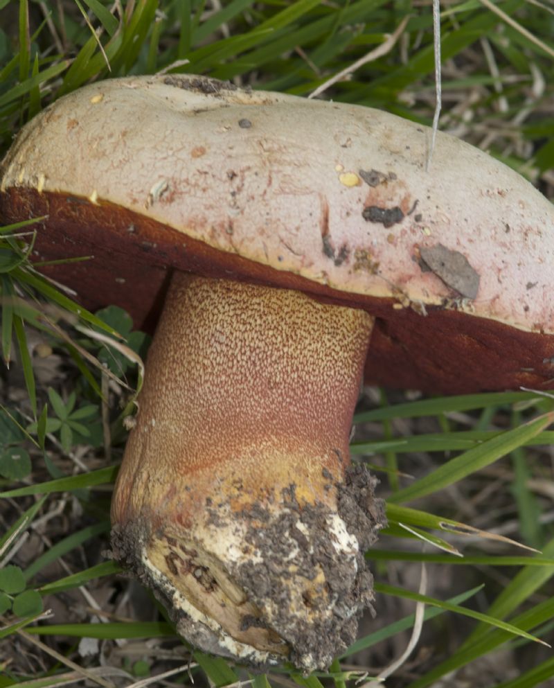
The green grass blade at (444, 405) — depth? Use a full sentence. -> The range from the camera to the green grass blade at (444, 405) is 260 millimeters.
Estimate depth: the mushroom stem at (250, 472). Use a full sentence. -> As far as I can tell, the mushroom stem at (250, 472) is 196 millimeters from the camera.
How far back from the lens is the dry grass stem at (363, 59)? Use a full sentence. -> Seen from the camera, the dry grass stem at (363, 59) lies at a depth of 248 millimeters.
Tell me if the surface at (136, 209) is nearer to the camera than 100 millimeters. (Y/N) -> N
